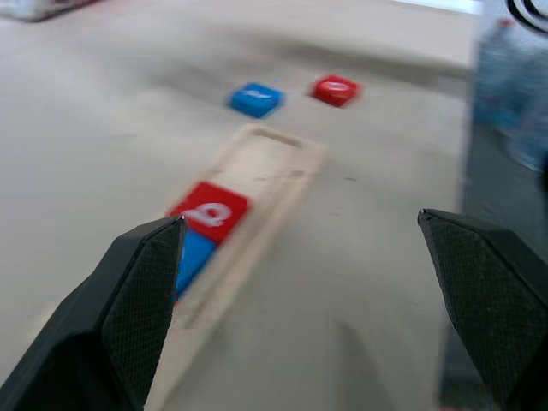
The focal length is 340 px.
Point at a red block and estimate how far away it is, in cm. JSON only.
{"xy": [211, 209], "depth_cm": 16.6}
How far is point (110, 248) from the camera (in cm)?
7.3
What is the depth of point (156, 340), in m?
0.077
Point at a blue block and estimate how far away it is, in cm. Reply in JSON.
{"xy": [255, 100], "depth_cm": 24.2}
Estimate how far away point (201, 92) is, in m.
0.265
